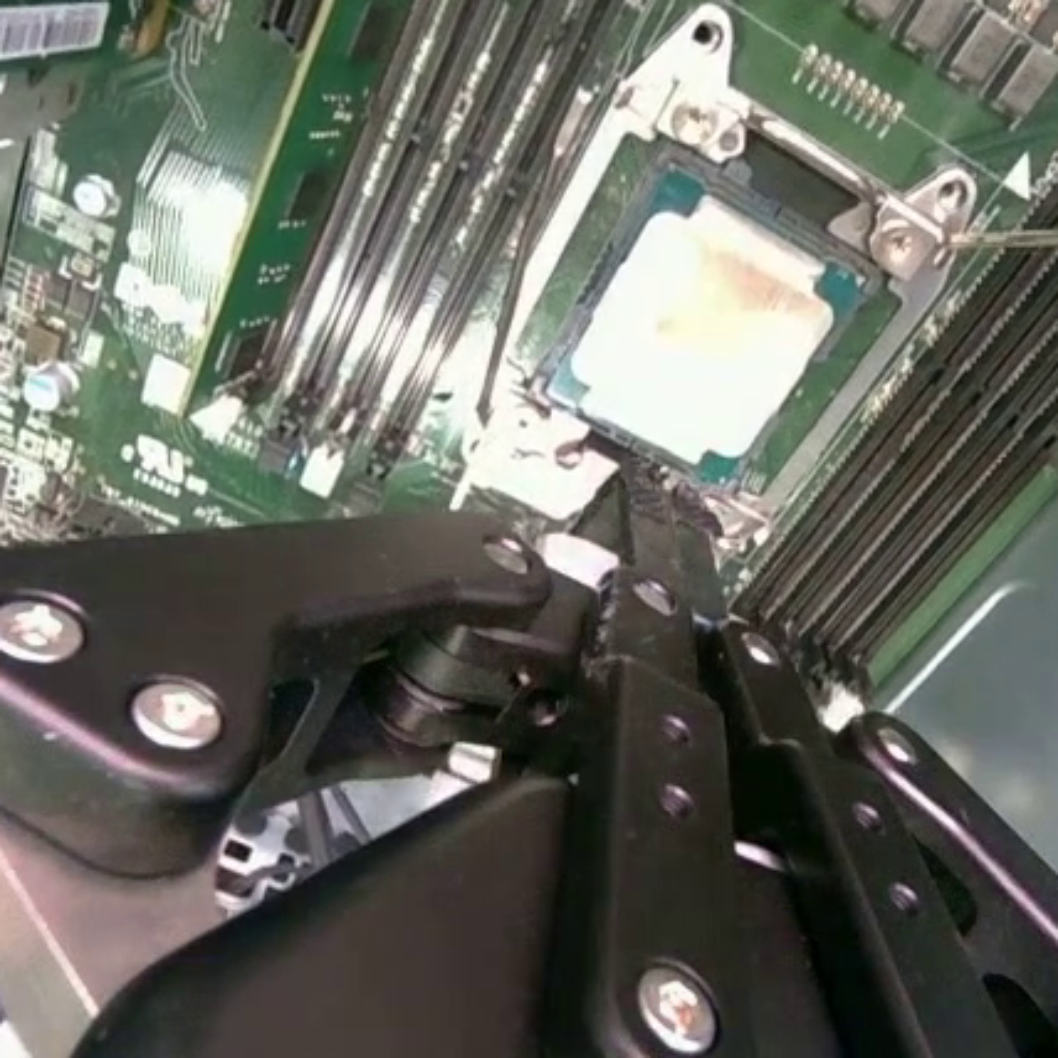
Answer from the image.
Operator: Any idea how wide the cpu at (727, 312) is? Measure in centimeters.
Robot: 4.3 cm
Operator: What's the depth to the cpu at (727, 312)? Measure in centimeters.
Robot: 19.4 cm
